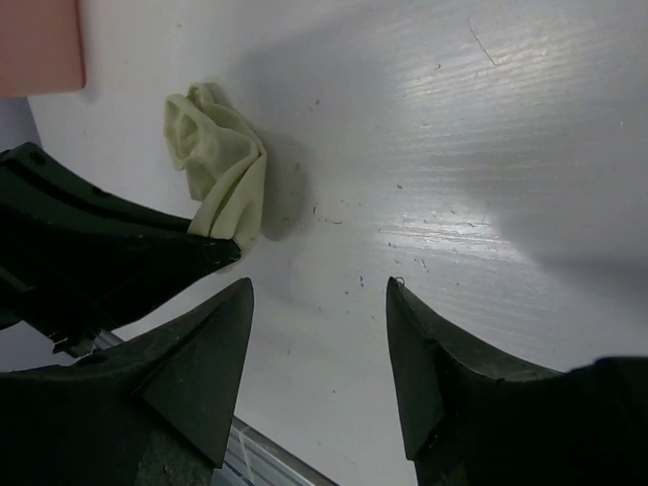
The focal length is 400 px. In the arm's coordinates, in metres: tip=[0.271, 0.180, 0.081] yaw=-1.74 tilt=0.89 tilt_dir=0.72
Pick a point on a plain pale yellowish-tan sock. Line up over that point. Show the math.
Plain pale yellowish-tan sock: at (213, 144)
Spot straight below the gripper: (421, 242)
Error right in the image ≈ -0.144 m
Error up in the image ≈ 0.037 m
Image right, in the arm's axes = (cos(yaw), sin(yaw)) = (cos(-1.74), sin(-1.74)) = (-0.168, -0.986)
Image up, in the arm's axes = (-sin(yaw), cos(yaw)) = (0.986, -0.168)
Move = error right × image right + error up × image up = -0.144 × (-0.168, -0.986) + 0.037 × (0.986, -0.168) = (0.061, 0.136) m
New position = tip + move = (0.271, 0.180) + (0.061, 0.136) = (0.332, 0.316) m
Distance to move = √(0.061² + 0.136²) = 0.149 m
Lined up already (within 0.02 m)? 0.149 ≥ 0.02, so no
